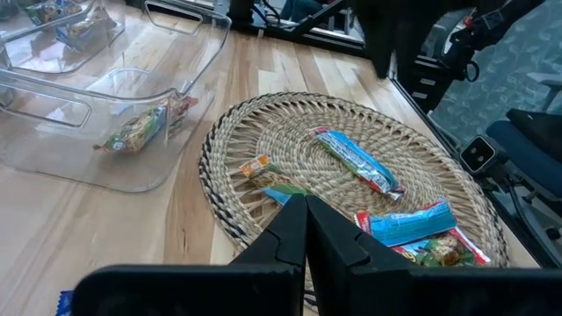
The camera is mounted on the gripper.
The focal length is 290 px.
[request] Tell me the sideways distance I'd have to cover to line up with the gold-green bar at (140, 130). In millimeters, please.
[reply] 157 mm left
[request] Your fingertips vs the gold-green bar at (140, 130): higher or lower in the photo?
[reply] lower
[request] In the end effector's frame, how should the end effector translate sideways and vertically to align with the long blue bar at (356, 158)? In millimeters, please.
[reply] 79 mm right, then 61 mm down
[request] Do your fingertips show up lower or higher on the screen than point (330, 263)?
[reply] higher
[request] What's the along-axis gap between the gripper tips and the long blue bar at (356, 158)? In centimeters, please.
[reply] 23.3 cm
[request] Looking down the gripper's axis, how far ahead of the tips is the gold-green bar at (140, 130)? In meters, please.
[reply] 0.184 m
